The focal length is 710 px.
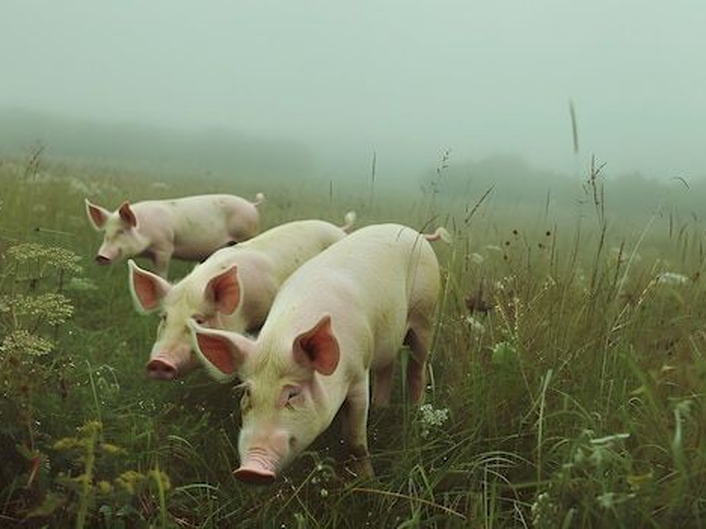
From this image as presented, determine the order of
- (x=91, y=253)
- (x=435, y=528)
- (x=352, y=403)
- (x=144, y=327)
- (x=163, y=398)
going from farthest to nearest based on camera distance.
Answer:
(x=91, y=253)
(x=144, y=327)
(x=163, y=398)
(x=352, y=403)
(x=435, y=528)

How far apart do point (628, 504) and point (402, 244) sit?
1992mm

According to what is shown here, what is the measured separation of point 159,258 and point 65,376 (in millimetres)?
3598

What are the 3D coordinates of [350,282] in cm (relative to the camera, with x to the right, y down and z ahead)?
(-1, 8, 309)

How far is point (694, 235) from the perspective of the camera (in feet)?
12.0

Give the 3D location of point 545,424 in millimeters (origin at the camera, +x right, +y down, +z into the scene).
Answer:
(702, 585, 2641)

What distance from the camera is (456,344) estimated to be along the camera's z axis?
3537 millimetres

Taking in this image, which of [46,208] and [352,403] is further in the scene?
[46,208]

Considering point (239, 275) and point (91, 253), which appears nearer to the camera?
point (239, 275)

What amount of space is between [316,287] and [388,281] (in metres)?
0.48

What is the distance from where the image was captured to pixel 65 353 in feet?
12.1

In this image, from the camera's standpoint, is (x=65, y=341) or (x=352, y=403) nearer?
(x=352, y=403)

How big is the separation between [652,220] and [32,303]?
8.66 feet

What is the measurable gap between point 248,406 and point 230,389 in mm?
1207

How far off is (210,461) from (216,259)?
4.73 ft

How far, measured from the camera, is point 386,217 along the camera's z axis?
7.22 meters

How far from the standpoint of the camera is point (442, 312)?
3638mm

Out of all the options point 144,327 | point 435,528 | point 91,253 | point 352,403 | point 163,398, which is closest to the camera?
point 435,528

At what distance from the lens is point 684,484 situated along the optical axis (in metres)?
1.90

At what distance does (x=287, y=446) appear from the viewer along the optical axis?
2.36 m

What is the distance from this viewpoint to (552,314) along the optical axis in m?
3.14

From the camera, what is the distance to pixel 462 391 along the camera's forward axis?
3.06m

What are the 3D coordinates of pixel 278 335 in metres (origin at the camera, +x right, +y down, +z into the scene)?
(-0.27, 0.26, 2.56)
